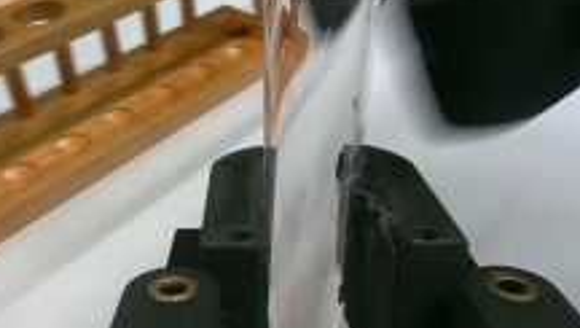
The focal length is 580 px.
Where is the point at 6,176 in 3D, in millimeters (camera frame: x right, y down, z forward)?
(-134, 6, 267)

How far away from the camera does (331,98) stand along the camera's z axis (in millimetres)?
80

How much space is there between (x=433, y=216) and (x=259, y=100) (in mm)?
272

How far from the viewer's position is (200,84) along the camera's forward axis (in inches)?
13.02

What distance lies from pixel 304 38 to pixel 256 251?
0.028 m

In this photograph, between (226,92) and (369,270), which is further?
(226,92)

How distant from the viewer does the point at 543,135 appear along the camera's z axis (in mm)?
333

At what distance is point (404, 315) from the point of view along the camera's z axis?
78 millimetres

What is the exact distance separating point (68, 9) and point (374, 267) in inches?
8.25

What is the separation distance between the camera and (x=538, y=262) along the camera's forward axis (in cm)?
26.3

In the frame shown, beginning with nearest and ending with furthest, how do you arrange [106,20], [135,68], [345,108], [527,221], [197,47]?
[345,108] → [106,20] → [527,221] → [135,68] → [197,47]

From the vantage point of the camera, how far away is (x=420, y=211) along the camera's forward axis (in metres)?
0.083

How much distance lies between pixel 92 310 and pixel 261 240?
0.579ft

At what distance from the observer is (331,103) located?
0.080 metres

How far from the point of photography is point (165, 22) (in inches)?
16.34

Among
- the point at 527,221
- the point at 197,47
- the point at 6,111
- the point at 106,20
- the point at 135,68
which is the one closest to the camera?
the point at 106,20

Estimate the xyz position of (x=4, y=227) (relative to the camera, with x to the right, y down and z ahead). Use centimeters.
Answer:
(-12.9, 2.8, 25.3)

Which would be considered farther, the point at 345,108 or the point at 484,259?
the point at 484,259

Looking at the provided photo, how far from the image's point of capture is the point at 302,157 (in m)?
0.083

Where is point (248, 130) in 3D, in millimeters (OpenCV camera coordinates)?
(-24, -19, 325)

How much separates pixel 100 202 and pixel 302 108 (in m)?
0.219

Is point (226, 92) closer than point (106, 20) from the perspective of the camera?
No

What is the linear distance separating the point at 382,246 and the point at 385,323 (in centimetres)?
1.1
